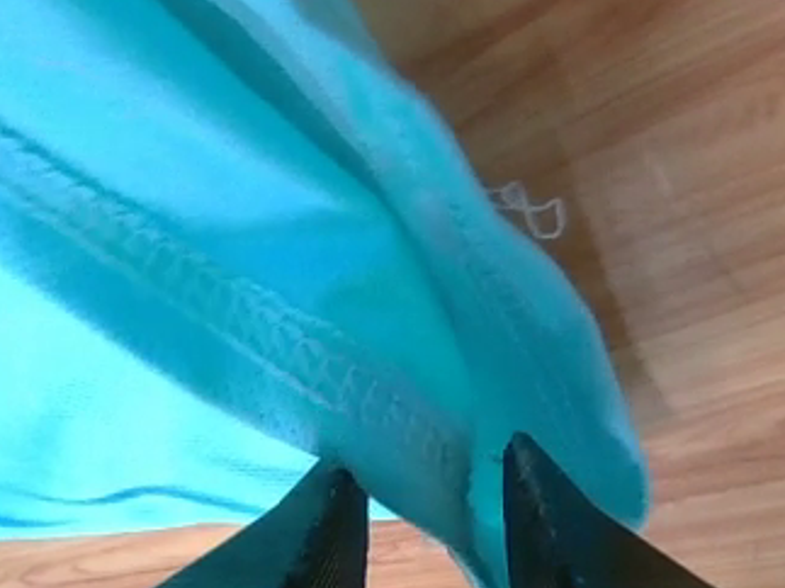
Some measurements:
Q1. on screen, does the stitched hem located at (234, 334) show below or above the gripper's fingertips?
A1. Above

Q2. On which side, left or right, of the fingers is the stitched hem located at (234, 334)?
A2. Left

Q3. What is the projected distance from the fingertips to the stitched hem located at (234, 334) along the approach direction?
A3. 1.0 centimeters

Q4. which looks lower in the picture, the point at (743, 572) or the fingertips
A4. The point at (743, 572)

